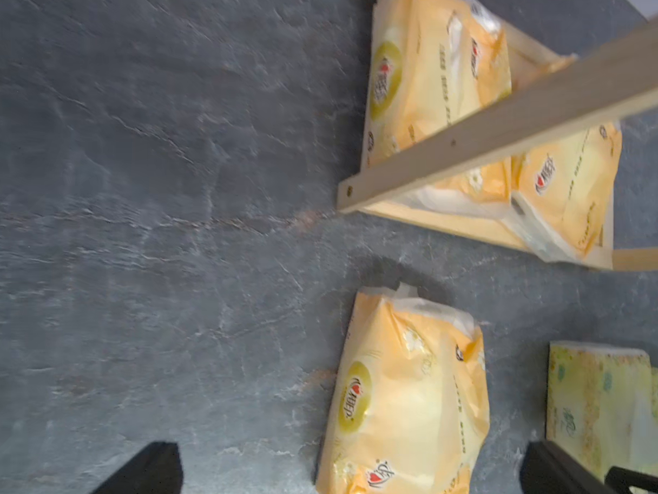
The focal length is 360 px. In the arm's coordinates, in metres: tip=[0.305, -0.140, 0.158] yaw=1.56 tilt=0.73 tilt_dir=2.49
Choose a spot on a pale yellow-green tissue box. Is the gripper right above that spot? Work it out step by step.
Pale yellow-green tissue box: pixel (626, 415)
Going straight down, the gripper lands at: (231, 364)
Offset right in the picture ~ 0.327 m
Offset up in the picture ~ -0.061 m
Picture right, in the arm's axes = (cos(yaw), sin(yaw)) = (cos(1.56), sin(1.56)) = (0.011, 1.000)
Picture up, in the arm's axes = (-sin(yaw), cos(yaw)) = (-1.000, 0.011)
Move = offset right * picture right + offset up * picture up = 0.327 * (0.011, 1.000) + (-0.061) * (-1.000, 0.011) = (0.065, 0.326) m
Target = tip + move = (0.305, -0.140) + (0.065, 0.326) = (0.370, 0.186) m
Distance to move = sqrt(0.065**2 + 0.326**2) = 0.332 m
Lined up (within 0.02 m)? 0.332 >= 0.02, so no
